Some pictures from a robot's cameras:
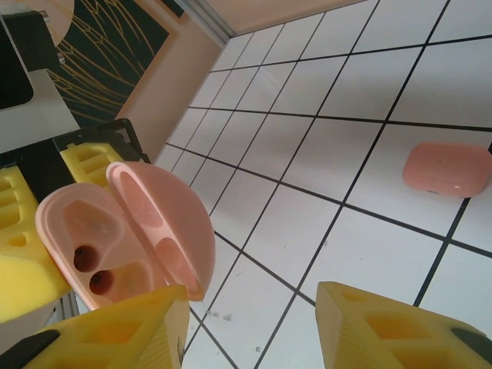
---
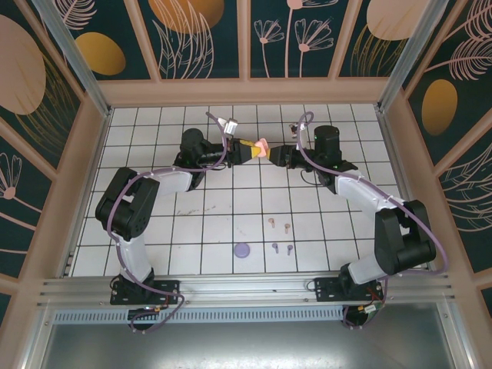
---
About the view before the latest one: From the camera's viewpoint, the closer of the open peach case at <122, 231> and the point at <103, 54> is the open peach case at <122, 231>.
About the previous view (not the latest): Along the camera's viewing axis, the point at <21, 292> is 9.0 centimetres out.
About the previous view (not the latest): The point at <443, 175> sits 23.8 centimetres from the camera.
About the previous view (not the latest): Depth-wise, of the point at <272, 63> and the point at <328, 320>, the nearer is the point at <328, 320>.
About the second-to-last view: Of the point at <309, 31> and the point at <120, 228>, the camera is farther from the point at <309, 31>.
